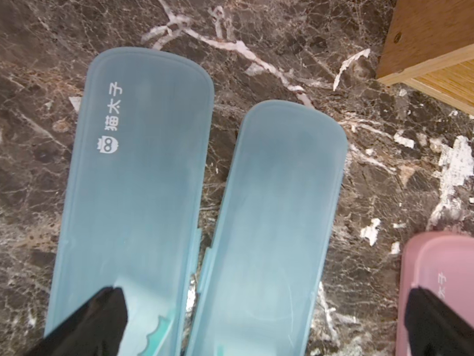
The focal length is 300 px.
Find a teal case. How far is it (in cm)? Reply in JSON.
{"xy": [129, 234], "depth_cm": 17.6}
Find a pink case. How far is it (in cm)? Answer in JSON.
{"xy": [450, 264], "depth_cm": 21.5}
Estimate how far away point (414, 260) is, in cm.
20.9
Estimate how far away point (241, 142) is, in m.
0.192
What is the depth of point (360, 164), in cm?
22.5
